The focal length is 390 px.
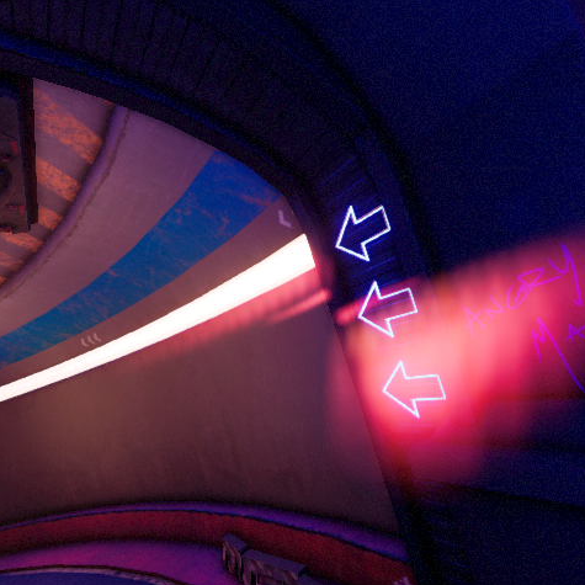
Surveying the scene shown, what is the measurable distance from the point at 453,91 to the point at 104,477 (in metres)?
21.2

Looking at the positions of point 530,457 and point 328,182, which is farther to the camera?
point 328,182

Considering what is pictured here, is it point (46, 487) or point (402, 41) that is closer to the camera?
point (402, 41)

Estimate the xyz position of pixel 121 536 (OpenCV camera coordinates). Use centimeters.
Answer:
(-744, 1082, 1801)

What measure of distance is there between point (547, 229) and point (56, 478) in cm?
2457

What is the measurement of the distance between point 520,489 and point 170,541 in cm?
1557

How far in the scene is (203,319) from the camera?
14305 mm

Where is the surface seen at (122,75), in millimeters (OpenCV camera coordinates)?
(-2513, -3263, 6366)

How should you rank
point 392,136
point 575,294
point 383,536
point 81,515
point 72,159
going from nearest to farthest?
point 575,294, point 392,136, point 383,536, point 72,159, point 81,515

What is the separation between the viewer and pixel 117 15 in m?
5.50

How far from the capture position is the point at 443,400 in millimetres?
6035

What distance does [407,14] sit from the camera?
4.75 metres

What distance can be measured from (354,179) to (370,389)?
3.80 meters

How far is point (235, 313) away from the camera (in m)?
12.0

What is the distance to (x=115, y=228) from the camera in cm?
1147

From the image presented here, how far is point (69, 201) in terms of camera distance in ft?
36.6

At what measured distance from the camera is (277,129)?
6.92 meters

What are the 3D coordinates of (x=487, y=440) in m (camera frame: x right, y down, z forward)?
(2.70, 2.04, 5.13)

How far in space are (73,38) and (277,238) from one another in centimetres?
488

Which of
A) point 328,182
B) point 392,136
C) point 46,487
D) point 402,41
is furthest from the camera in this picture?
point 46,487

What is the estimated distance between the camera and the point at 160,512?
53.1ft

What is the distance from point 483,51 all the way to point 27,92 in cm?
661

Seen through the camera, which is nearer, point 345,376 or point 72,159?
point 345,376
